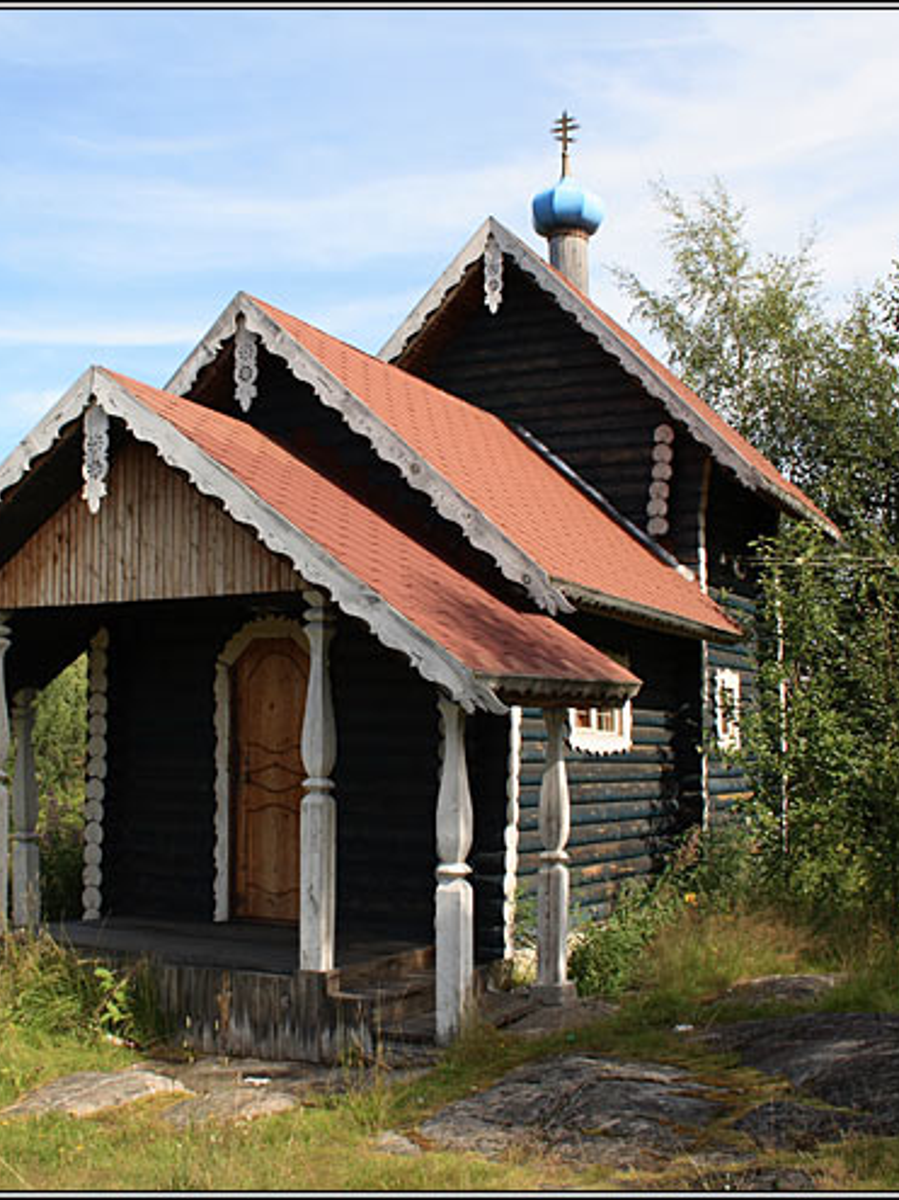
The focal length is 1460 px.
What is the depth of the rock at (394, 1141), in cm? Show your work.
Opposite edges: (372, 1138), (422, 1150)
True span ≈ 26.6 cm
Span in pixels = √((422 - 372)² + (1150 - 1138)²) = 51 px
Depth = focal length · true span / span in pixels = 1460 · 26.6 / 51 = 761.5 cm
